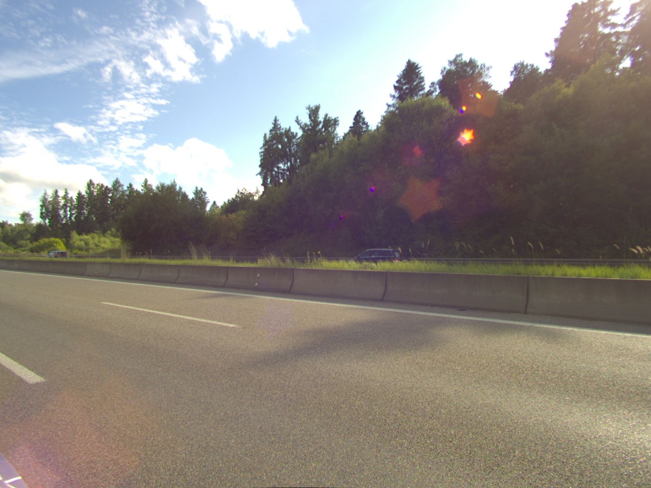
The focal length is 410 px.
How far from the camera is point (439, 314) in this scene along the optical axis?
900 centimetres

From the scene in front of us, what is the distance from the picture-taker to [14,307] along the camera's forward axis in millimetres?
10598

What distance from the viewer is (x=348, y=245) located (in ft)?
135

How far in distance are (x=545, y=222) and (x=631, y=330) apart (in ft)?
77.5

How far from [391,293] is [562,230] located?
2155 centimetres

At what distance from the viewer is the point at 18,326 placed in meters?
7.84

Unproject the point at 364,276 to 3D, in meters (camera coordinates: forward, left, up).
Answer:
(11.70, -1.10, -0.91)

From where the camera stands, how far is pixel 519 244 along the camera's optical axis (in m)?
29.5

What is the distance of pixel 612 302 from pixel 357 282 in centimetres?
589

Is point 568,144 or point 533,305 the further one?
point 568,144

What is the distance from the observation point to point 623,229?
2589 cm

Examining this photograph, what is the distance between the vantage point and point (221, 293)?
45.0 feet

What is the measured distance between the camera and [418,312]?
9214 millimetres

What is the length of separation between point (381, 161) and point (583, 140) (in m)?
14.8

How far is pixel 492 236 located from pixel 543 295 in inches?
1011

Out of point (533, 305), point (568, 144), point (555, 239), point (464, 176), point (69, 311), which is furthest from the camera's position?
point (464, 176)

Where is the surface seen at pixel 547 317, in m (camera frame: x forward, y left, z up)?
(8.40, -4.43, -1.44)

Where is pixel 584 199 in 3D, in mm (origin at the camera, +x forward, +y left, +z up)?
(27257, -16708, 2826)

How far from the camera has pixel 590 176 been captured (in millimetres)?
26120

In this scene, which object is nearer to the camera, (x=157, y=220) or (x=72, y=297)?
(x=72, y=297)

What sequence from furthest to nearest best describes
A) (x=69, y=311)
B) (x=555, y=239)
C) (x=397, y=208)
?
(x=397, y=208) → (x=555, y=239) → (x=69, y=311)

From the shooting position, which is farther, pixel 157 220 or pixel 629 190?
pixel 157 220

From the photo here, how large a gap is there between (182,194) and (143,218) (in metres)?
6.80
